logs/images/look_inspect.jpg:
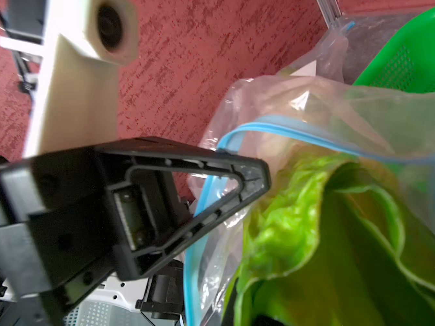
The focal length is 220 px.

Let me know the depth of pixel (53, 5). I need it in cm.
10.5
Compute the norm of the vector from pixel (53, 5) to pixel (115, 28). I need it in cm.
2.5
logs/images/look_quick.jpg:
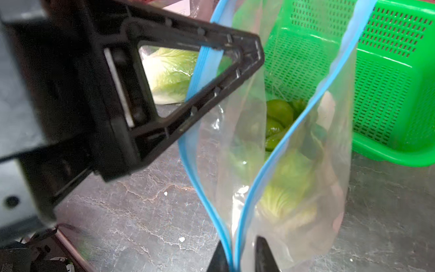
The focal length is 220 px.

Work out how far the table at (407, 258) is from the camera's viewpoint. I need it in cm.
28.6
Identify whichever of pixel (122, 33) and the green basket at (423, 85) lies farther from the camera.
green basket at (423, 85)
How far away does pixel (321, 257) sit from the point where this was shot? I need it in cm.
31.4
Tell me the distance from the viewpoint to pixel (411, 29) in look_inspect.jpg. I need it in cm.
31.6
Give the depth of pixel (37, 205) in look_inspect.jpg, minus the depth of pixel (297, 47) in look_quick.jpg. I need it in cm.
-37.4
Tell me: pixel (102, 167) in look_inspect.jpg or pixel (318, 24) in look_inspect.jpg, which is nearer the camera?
pixel (102, 167) in look_inspect.jpg
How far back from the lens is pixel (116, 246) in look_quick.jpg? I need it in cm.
40.5
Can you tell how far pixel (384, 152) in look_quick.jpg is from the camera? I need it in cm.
25.4
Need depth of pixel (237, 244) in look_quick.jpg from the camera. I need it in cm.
8.4
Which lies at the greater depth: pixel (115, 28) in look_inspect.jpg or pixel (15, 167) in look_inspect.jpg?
pixel (115, 28) in look_inspect.jpg
